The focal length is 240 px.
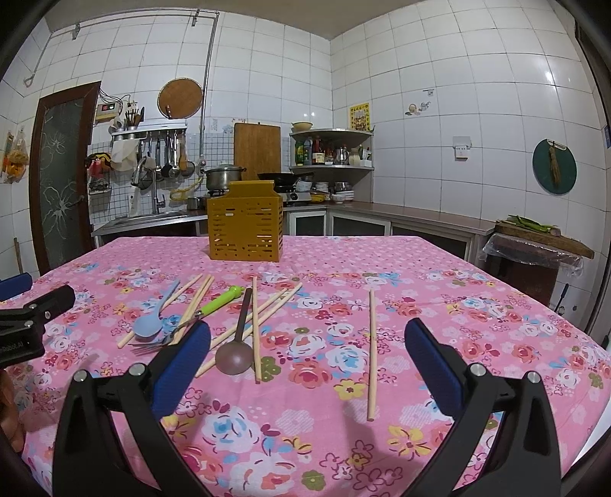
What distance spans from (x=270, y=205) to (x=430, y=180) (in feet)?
5.01

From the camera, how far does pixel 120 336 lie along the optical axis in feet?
0.64

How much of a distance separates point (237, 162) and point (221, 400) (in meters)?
1.87

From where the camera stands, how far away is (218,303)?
0.28m

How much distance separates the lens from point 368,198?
2040 millimetres

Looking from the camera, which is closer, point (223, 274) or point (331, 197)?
point (223, 274)

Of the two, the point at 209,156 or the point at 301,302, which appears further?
the point at 209,156

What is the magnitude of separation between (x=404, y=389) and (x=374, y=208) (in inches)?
56.73

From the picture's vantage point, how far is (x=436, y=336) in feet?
0.73

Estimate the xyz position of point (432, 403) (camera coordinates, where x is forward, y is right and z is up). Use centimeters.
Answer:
(13.5, 9.9, -11.9)

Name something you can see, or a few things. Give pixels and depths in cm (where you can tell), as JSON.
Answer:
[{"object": "green-handled fork", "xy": [206, 311], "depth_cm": 26.6}, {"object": "yellow slotted utensil holder", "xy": [246, 226], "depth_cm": 45.8}, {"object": "brown spoon", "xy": [237, 344], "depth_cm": 20.9}, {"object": "blue spoon", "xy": [152, 321], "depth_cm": 22.7}, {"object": "corner shelf", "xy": [330, 150], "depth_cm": 199.8}, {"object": "side stand", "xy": [542, 244]}]

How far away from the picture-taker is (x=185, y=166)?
1458 mm

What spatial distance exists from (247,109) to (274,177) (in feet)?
2.42

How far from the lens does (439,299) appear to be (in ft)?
1.00

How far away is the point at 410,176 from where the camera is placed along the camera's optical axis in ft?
5.46

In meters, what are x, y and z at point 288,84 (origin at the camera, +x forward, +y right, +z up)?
(1.834, -0.170, 1.587)

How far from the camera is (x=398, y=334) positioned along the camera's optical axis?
0.23 m

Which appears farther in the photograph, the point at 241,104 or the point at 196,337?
the point at 241,104
